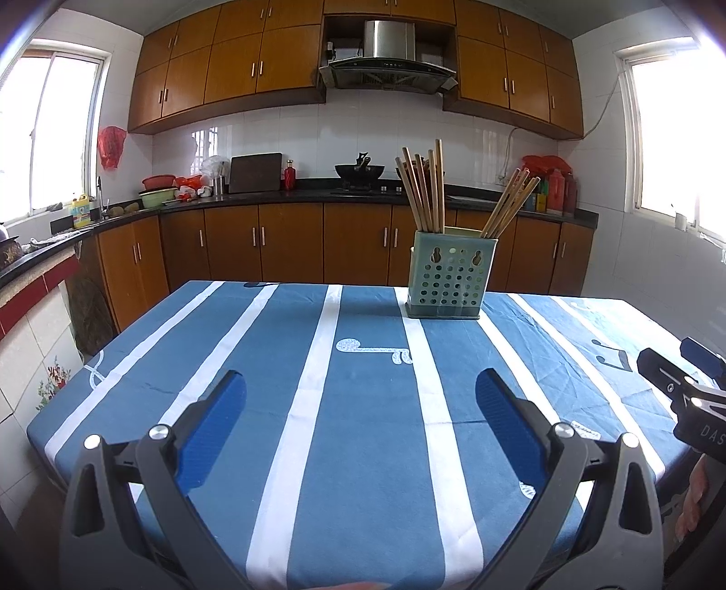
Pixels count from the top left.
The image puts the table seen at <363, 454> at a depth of 0.21 m.
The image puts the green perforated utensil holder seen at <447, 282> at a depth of 0.43 m.
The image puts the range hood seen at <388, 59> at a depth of 1.21 m.
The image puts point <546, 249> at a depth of 1.56 m.
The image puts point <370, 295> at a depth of 0.53 m.
